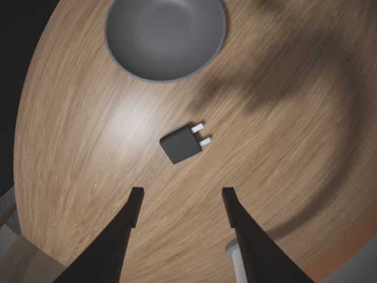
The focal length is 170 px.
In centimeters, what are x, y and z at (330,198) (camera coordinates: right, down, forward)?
(35.8, 14.9, 30.2)

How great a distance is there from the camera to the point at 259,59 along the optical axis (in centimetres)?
18.7

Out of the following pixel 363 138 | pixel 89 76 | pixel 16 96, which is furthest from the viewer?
pixel 16 96

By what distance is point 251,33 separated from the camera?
0.173 metres

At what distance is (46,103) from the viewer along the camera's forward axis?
0.201 meters

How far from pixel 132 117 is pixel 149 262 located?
0.401 m

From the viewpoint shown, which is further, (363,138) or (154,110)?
(363,138)

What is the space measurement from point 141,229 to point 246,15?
1.337 ft

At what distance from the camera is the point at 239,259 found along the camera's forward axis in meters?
0.287

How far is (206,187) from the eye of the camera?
263 mm

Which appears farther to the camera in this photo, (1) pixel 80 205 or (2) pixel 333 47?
(1) pixel 80 205

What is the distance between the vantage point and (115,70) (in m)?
0.189

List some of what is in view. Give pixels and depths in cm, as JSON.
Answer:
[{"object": "charger", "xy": [182, 143], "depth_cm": 21.5}, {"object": "bowl", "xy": [164, 28], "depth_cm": 16.7}]

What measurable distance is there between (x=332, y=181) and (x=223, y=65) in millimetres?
350

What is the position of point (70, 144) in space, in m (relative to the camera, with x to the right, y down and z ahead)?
(-0.192, 0.007, 0.230)

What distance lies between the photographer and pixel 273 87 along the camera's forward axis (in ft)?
0.662

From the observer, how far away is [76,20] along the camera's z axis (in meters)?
0.155

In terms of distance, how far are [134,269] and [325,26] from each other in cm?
72.7
